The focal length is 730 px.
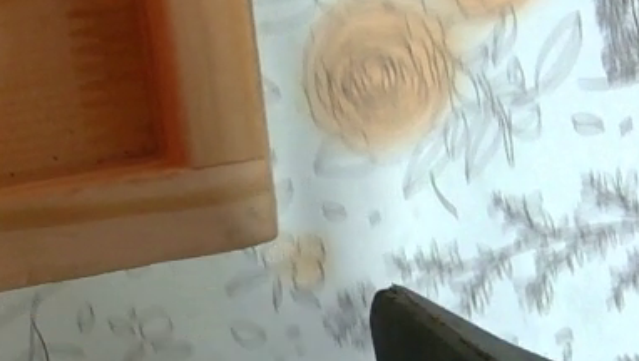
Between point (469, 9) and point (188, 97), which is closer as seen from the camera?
point (188, 97)

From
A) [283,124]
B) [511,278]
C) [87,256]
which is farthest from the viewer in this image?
[511,278]

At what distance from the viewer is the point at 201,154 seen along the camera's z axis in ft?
0.406

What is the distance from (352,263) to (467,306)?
3.5 cm

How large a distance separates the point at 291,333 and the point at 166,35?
0.311ft

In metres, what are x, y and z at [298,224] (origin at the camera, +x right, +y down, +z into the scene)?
(-0.006, 0.011, 0.187)

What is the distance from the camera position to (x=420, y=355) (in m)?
0.127

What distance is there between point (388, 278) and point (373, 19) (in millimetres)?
66

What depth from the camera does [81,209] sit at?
4.65 inches

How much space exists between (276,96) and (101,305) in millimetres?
68

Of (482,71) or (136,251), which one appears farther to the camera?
(482,71)

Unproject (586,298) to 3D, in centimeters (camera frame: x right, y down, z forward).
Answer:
(7.1, 3.3, 21.5)

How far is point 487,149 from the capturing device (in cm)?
20.1

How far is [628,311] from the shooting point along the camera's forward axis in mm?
219

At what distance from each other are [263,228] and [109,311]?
0.220ft

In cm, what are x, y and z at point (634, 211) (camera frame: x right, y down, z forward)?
(8.3, 0.9, 21.7)

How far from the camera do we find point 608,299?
217mm

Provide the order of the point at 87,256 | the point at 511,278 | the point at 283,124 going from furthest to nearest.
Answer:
the point at 511,278
the point at 283,124
the point at 87,256

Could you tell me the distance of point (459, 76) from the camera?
0.644 feet

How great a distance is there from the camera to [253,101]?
4.95 inches

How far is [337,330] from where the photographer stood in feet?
0.633

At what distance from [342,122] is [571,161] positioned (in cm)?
6.4

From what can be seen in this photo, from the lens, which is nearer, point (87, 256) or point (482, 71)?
point (87, 256)
